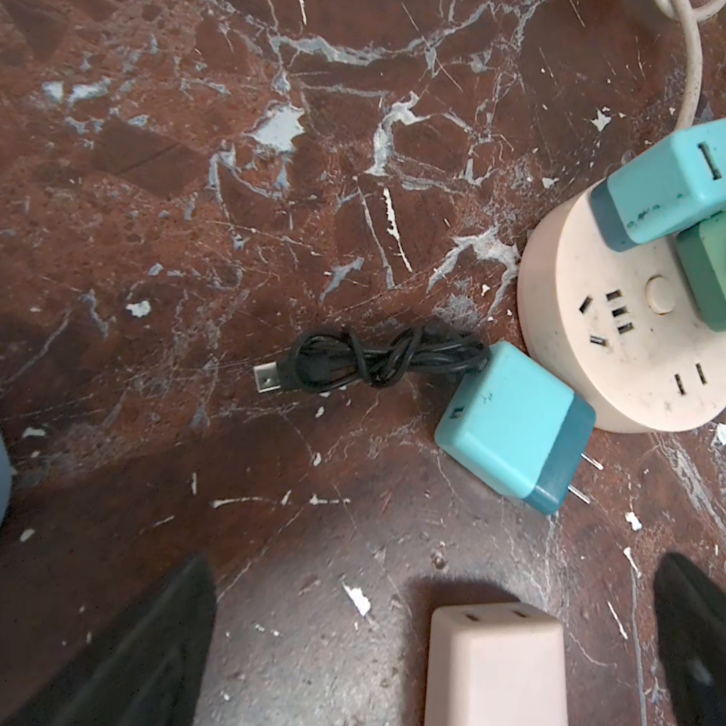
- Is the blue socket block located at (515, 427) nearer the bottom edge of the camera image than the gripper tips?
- No
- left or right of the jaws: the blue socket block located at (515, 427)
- Right
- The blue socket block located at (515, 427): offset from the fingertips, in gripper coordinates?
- Right 2.8 cm, down 2.7 cm and forward 7.3 cm
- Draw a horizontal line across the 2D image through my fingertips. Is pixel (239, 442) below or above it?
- Above
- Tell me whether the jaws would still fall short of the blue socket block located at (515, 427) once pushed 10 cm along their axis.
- No
